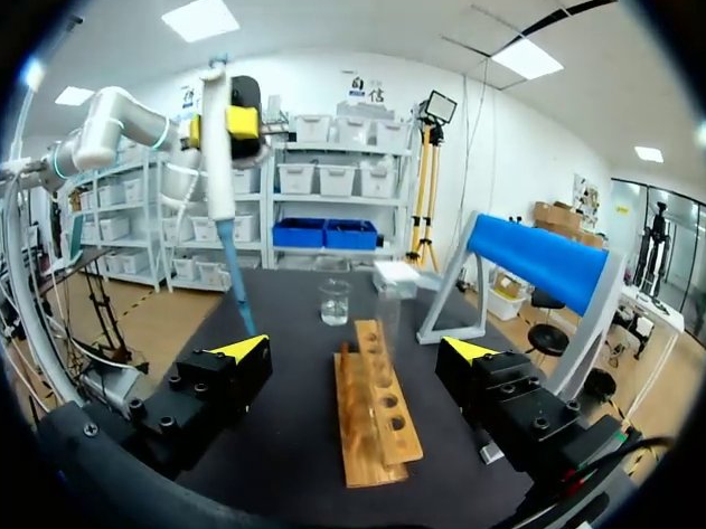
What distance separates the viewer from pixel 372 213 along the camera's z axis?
2.39 meters

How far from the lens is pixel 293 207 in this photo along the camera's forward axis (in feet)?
7.57

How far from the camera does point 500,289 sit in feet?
6.44

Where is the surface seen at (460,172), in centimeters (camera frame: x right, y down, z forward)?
(121.5, -103.2, 233.0)

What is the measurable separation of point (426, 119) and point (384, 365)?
5.821 feet

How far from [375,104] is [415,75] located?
2.133ft

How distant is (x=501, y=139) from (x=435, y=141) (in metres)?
1.36

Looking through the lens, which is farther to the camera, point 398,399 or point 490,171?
point 490,171

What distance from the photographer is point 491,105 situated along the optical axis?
2.08 m

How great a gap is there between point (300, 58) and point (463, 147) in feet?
6.87

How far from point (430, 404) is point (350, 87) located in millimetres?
2630

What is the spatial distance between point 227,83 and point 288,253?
7.393 feet

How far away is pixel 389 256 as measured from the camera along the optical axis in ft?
8.02

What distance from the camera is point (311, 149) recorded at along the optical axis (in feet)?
5.58

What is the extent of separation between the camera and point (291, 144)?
1.62 meters

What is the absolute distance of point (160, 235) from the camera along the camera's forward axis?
5.693 feet

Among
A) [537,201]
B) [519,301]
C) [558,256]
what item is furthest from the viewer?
[537,201]

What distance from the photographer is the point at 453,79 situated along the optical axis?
1956mm

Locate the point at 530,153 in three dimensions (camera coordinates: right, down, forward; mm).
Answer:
(2463, -1511, 2303)

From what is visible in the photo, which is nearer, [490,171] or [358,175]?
[358,175]

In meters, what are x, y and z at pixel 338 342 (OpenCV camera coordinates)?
(-0.029, 0.155, 0.449)

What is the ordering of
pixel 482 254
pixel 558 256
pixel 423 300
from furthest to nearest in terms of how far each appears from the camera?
pixel 423 300, pixel 482 254, pixel 558 256

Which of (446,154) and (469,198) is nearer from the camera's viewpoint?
(446,154)
